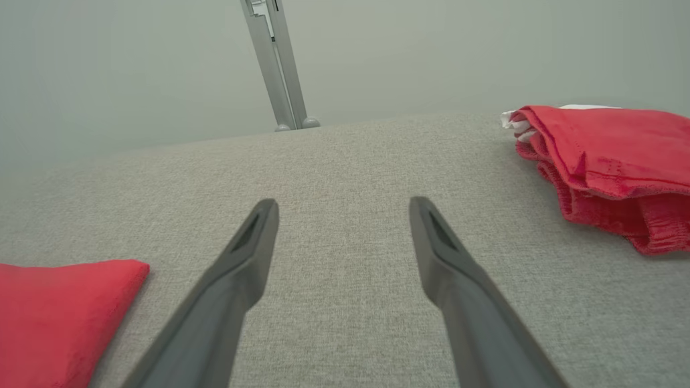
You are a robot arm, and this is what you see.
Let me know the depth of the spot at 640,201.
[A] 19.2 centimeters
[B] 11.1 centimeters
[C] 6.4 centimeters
A
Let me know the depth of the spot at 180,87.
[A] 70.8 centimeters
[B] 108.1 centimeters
A
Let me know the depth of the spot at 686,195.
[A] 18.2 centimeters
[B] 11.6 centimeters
A
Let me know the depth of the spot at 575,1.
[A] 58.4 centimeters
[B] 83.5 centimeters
A
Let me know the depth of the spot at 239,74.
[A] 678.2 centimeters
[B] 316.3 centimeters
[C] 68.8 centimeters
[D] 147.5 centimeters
C
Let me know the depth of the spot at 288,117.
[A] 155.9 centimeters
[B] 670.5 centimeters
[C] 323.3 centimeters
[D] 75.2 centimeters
D
